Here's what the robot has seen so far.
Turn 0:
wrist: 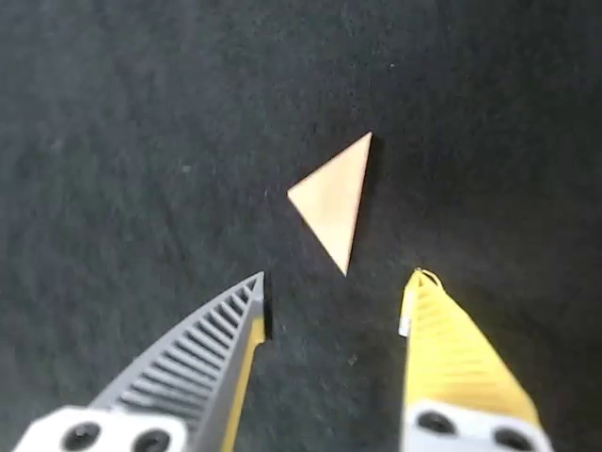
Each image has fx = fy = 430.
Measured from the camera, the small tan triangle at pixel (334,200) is six inches away.
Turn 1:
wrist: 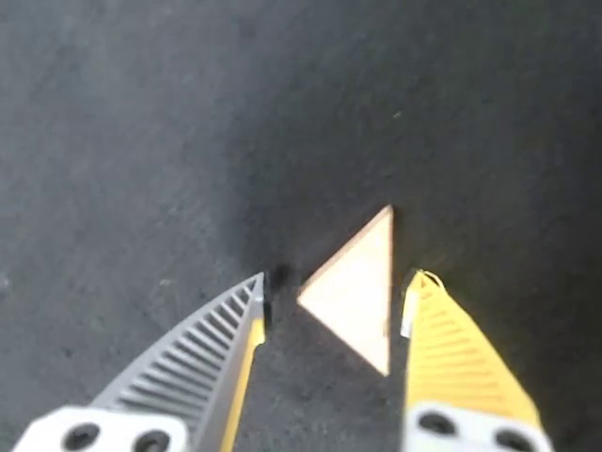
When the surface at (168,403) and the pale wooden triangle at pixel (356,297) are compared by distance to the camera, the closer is the surface at (168,403).
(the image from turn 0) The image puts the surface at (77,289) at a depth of seven inches.
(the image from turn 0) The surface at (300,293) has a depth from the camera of six inches.
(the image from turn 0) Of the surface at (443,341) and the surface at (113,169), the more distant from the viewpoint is the surface at (113,169).
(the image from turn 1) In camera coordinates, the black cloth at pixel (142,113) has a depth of four inches.
